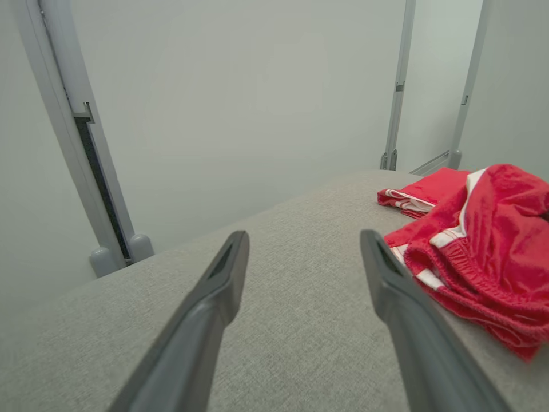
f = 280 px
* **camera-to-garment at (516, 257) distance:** 19.8 cm
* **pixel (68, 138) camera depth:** 51.5 cm
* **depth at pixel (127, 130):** 56.4 cm
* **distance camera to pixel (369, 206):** 42.0 cm
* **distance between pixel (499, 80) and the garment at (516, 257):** 90.6 cm
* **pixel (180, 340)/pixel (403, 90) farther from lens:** Pixel (403, 90)
